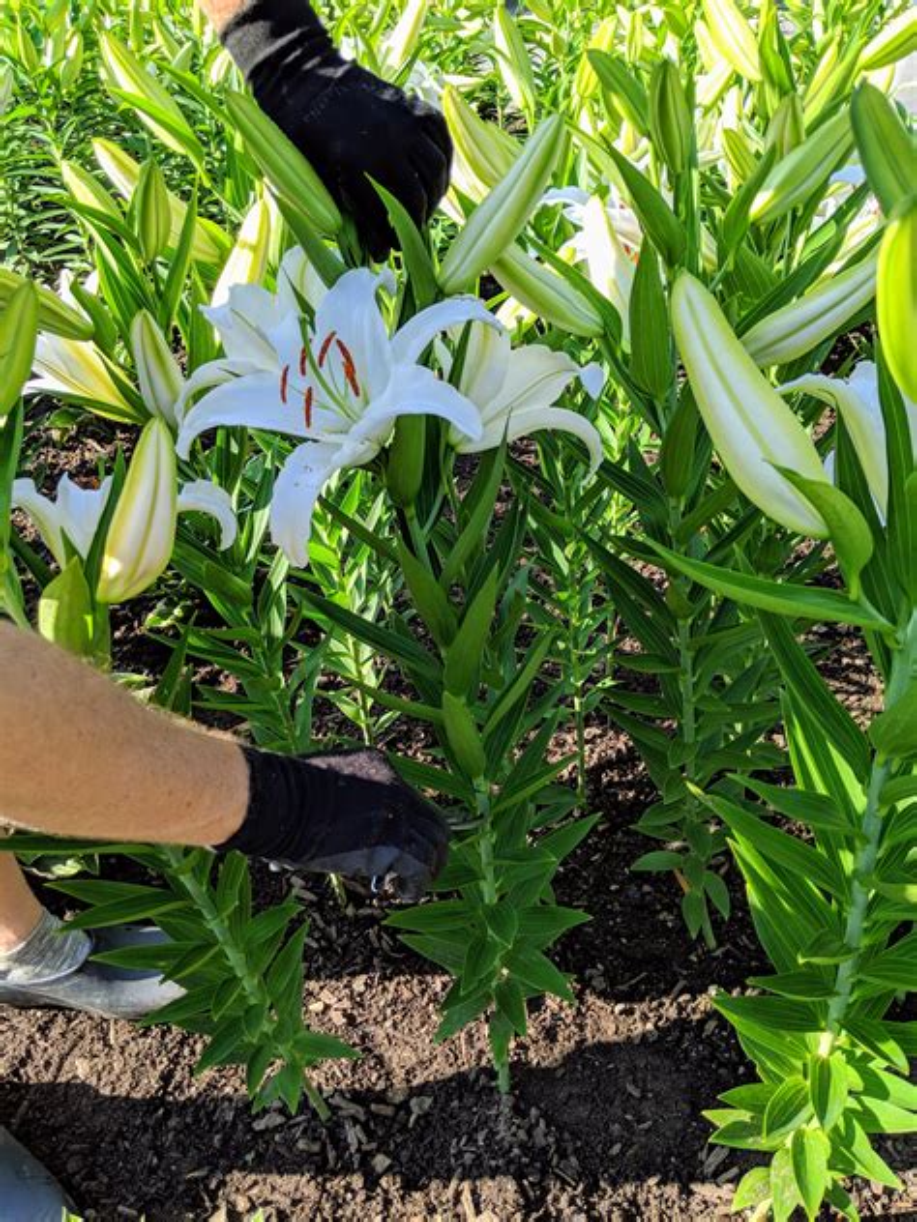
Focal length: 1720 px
the unopened lily bud at <743, 410> real-world length	5.5 inches
Euclidean distance the green leaf at <774, 594> to the green plant stalk at <865, 863>	9.0 inches
width of the green plant stalk at <865, 863>	0.4 inches
the unopened lily bud at <743, 410> grip opening	1.5 inches
closest to lens, the green plant stalk at <865, 863> or the unopened lily bud at <743, 410>	the unopened lily bud
Distance (the black glove at <341, 818>, the unopened lily bud at <743, 410>)	14.6 inches
